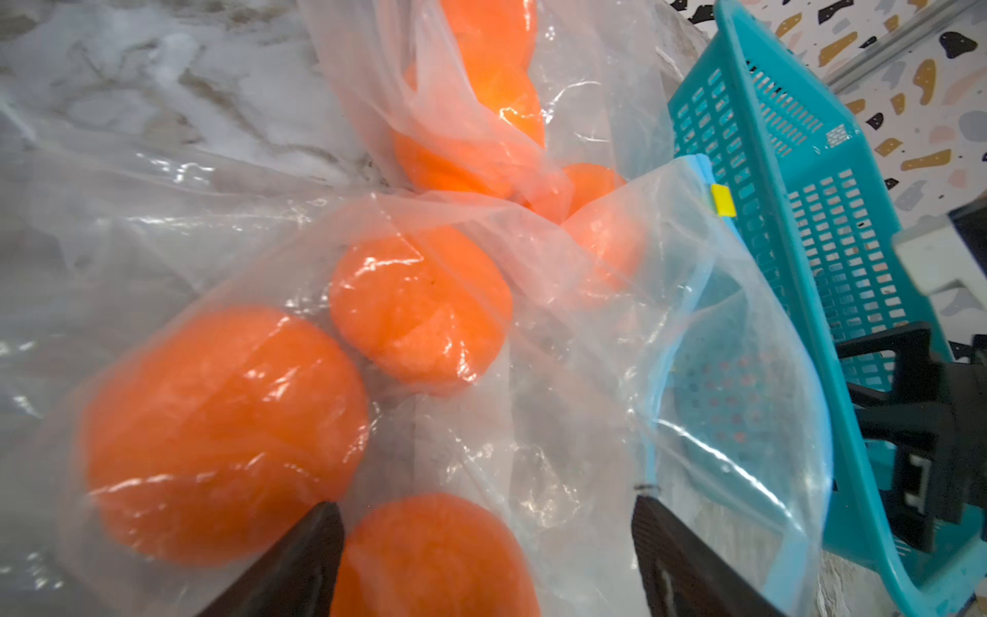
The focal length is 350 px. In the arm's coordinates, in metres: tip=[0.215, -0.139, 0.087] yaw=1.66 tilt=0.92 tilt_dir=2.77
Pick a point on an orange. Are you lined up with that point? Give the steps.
Orange: at (224, 427)
Going straight down, the gripper lands at: (404, 489)
Offset right in the image ≈ -0.065 m
Offset up in the image ≈ 0.022 m
Image right, in the arm's axes = (cos(yaw), sin(yaw)) = (cos(1.66), sin(1.66)) = (-0.089, 0.996)
Image up, in the arm's axes = (-sin(yaw), cos(yaw)) = (-0.996, -0.089)
Move = offset right * image right + offset up * image up = -0.065 * (-0.089, 0.996) + 0.022 * (-0.996, -0.089) = (-0.016, -0.067) m
Target = tip + move = (0.215, -0.139) + (-0.016, -0.067) = (0.199, -0.206) m
Length of the move = sqrt((-0.016)^2 + (-0.067)^2) = 0.069 m
Lined up (within 0.02 m)? 0.069 >= 0.02, so no
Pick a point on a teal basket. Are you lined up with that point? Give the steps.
Teal basket: at (755, 114)
Going straight down, the gripper lands at: (404, 489)
Offset right in the image ≈ 0.162 m
Offset up in the image ≈ 0.188 m
Image right, in the arm's axes = (cos(yaw), sin(yaw)) = (cos(1.66), sin(1.66)) = (-0.089, 0.996)
Image up, in the arm's axes = (-sin(yaw), cos(yaw)) = (-0.996, -0.089)
Move = offset right * image right + offset up * image up = 0.162 * (-0.089, 0.996) + 0.188 * (-0.996, -0.089) = (-0.202, 0.145) m
Target = tip + move = (0.215, -0.139) + (-0.202, 0.145) = (0.013, 0.006) m
Length of the move = sqrt((-0.202)^2 + 0.145^2) = 0.249 m
Lined up (within 0.02 m)? 0.249 >= 0.02, so no
